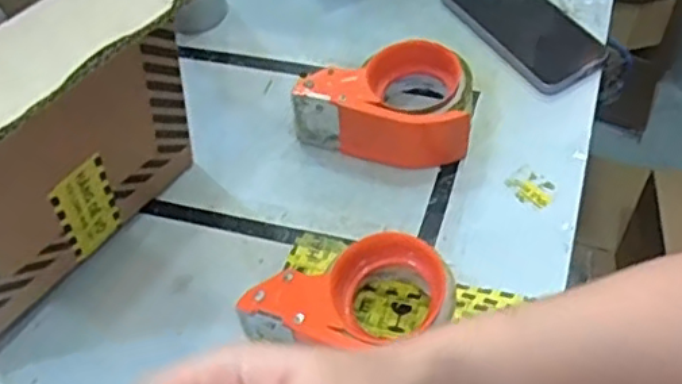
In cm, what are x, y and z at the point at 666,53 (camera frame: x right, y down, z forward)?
(67.5, -28.8, 152.3)

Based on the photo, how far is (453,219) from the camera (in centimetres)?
59.9

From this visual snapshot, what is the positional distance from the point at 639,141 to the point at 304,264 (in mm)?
1209

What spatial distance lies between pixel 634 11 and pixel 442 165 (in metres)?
1.031

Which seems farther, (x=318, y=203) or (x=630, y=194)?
(x=630, y=194)

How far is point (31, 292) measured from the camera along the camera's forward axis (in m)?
0.560

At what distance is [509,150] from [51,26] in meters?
0.377

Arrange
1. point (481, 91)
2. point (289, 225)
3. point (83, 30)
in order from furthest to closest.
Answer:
1. point (481, 91)
2. point (289, 225)
3. point (83, 30)

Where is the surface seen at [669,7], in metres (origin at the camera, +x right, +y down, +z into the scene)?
(0.659, -0.370, 1.472)

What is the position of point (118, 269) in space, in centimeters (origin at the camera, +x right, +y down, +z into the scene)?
(-17.5, 6.1, 60.8)

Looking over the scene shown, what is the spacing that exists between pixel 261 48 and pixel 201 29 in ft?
0.208

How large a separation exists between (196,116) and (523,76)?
0.299 meters

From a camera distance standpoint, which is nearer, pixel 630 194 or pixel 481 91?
pixel 481 91

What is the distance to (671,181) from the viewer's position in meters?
1.109

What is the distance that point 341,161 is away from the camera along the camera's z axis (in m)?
0.646

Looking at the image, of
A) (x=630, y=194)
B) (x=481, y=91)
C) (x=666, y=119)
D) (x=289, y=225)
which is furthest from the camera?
(x=666, y=119)

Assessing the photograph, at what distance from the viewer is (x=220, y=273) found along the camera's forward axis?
0.599 m

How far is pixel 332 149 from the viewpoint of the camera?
25.56 inches

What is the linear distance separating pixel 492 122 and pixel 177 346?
0.316m

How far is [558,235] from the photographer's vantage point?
584 millimetres

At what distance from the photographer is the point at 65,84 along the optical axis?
0.335 meters

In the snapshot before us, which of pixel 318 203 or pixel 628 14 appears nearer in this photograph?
pixel 318 203

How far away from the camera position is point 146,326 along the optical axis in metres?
0.579
